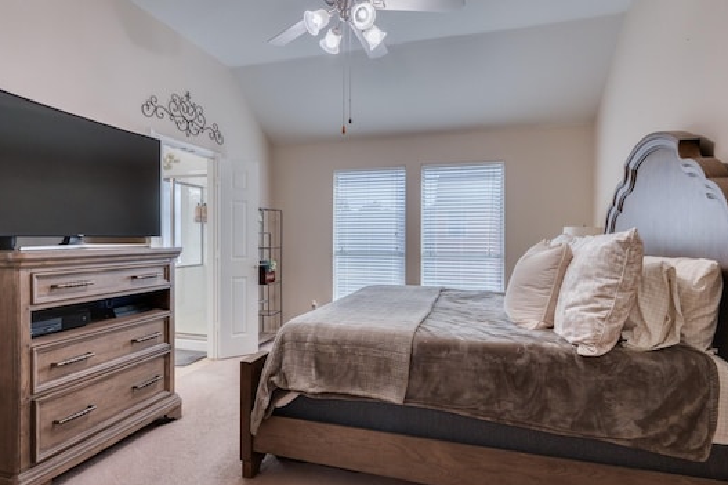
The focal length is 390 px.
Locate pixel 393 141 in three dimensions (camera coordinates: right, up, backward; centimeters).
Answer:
(35, 123, -477)

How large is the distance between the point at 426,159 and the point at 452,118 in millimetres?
553

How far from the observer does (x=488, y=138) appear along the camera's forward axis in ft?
14.7

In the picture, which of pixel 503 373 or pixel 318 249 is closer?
pixel 503 373

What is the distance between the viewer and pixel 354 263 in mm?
4970

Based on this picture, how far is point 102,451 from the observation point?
2.18 m

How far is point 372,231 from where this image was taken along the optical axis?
491 centimetres

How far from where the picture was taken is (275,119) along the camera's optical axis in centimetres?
470

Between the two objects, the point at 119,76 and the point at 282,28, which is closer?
the point at 119,76

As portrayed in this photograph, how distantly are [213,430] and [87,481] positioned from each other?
70cm

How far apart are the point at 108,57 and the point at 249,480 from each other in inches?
114

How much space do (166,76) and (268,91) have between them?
4.25 ft

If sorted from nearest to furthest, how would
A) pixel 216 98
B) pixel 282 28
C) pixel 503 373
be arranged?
pixel 503 373 < pixel 282 28 < pixel 216 98

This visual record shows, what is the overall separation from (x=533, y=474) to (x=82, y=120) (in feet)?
9.61

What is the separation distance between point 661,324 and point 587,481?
0.69 meters

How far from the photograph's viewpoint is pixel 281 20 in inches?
125

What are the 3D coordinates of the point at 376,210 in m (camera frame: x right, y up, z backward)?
(0.15, 0.40, -4.88)

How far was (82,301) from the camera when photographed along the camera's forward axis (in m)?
2.02

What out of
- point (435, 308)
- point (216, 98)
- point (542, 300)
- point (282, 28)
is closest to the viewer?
point (542, 300)

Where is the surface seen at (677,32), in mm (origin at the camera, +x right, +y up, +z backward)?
(1875, 1260, -2401)

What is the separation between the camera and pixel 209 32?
131 inches

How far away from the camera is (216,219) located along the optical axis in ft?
12.8

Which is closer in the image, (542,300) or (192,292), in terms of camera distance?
(542,300)
